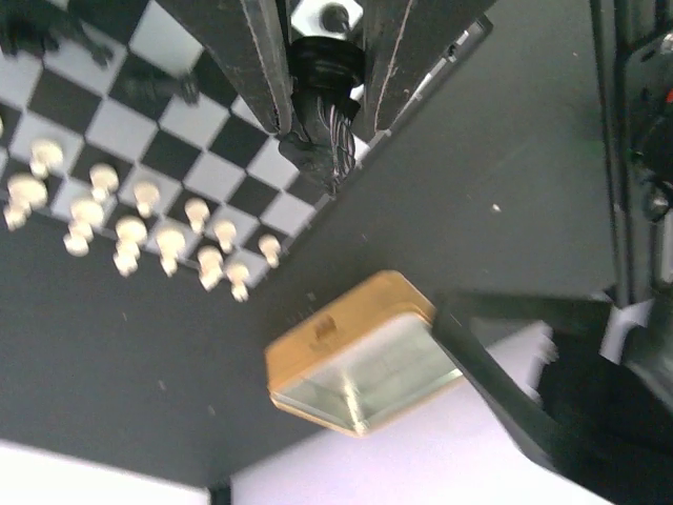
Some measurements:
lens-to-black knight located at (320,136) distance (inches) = 3.5
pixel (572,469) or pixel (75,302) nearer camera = pixel (572,469)
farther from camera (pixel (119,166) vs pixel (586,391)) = pixel (119,166)
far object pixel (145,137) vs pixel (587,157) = pixel (587,157)
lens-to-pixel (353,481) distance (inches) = 25.3
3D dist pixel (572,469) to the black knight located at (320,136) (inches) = 5.7
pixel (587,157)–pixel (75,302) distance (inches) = 18.8
